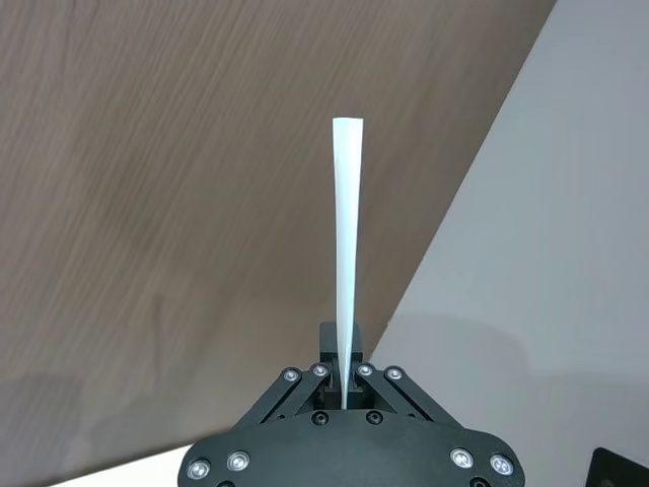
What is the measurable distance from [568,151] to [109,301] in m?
0.652

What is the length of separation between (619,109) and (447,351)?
45.0cm

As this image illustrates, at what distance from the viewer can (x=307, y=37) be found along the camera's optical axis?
298 millimetres

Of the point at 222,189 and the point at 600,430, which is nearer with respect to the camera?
the point at 222,189

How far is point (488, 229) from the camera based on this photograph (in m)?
0.661

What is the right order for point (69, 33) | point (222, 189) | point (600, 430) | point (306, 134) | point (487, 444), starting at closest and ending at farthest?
point (487, 444), point (69, 33), point (222, 189), point (306, 134), point (600, 430)

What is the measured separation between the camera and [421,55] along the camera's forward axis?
42.6cm

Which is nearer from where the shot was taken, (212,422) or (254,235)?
(254,235)

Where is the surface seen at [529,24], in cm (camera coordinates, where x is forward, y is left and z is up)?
(59.3, -30.7, 33.5)

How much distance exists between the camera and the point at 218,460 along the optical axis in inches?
3.43

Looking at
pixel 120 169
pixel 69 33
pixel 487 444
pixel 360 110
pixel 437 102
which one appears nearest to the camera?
pixel 487 444

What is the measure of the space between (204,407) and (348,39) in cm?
37.6

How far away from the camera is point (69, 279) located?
24.0cm

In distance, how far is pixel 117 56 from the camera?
207 mm

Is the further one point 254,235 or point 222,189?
point 254,235

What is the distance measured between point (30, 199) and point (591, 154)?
68.7cm

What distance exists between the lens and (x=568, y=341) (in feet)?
1.905

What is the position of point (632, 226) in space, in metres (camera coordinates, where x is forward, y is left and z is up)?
(0.555, -0.431, 0.030)

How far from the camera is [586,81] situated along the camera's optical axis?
61.1 cm

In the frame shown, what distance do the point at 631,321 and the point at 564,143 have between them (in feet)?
0.909

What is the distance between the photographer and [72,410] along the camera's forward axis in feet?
0.949

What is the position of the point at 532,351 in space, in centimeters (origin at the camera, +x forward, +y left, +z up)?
(60.4, -31.6, -15.7)

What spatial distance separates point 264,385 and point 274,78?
13.61 inches
